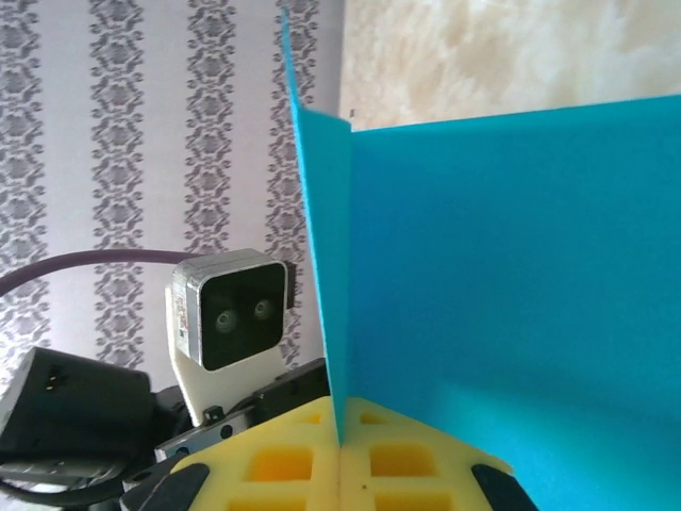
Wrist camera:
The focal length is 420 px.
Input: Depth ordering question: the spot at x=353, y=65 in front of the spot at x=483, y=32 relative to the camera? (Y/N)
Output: N.
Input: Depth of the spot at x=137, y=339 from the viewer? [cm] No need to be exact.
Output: 70cm.
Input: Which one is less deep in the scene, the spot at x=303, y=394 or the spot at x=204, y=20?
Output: The spot at x=303, y=394.
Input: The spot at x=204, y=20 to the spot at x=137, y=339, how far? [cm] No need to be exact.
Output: 52cm.
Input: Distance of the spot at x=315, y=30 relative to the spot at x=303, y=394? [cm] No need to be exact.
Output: 64cm.
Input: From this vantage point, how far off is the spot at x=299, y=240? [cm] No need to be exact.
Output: 73cm.
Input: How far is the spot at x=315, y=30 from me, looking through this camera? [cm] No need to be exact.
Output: 67cm.
